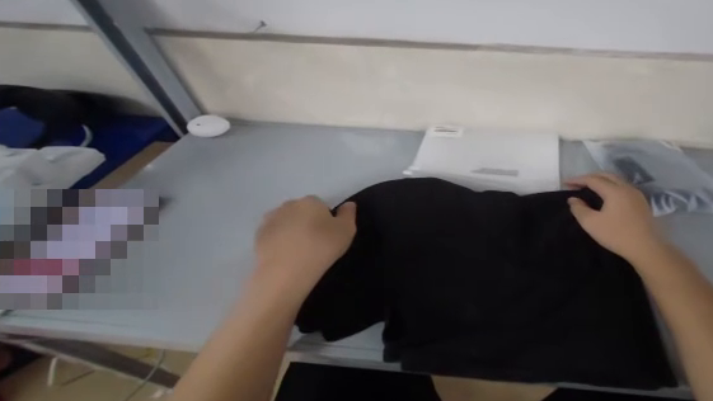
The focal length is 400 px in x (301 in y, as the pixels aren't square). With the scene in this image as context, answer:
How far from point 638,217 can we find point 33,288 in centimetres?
65.1

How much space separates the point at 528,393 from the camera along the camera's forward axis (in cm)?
58.9

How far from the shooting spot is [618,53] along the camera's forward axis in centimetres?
45.4

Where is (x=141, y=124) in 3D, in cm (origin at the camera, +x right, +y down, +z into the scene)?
(-34.7, -17.7, 77.2)

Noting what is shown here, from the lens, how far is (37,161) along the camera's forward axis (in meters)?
0.616

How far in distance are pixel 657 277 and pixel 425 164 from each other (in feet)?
1.037

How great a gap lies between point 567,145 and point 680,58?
22.7 cm

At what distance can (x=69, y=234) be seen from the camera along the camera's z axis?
56.3 cm

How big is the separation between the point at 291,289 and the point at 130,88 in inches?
20.71

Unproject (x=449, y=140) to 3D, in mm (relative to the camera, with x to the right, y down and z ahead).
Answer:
(135, -117, 572)

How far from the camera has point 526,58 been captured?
491mm

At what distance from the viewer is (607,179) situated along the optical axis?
385 mm

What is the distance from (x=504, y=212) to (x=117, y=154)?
58.4cm

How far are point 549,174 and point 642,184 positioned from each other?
114 mm

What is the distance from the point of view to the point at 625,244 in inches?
14.13

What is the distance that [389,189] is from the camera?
1.682 ft

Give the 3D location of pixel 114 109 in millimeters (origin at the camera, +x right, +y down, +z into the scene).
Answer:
(-357, -192, 710)

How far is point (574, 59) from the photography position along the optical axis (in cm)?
47.4
